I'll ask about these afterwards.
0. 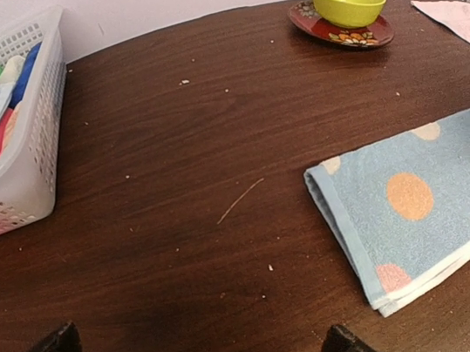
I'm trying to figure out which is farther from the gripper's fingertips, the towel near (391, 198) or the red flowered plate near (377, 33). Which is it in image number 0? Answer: red flowered plate
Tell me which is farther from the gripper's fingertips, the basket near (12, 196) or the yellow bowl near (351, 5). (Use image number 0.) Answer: yellow bowl
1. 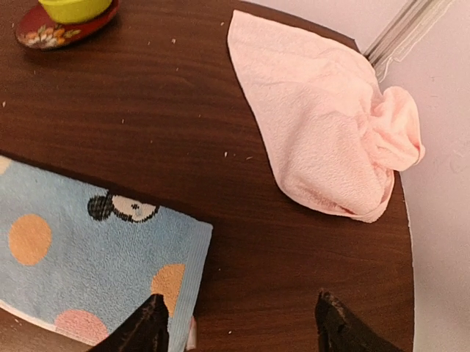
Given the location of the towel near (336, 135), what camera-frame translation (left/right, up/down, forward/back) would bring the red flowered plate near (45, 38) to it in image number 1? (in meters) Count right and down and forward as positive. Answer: (+0.353, +0.140, +0.010)
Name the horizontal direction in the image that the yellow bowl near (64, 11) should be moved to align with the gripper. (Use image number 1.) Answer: right
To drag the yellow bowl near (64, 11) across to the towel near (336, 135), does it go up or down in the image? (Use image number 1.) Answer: down
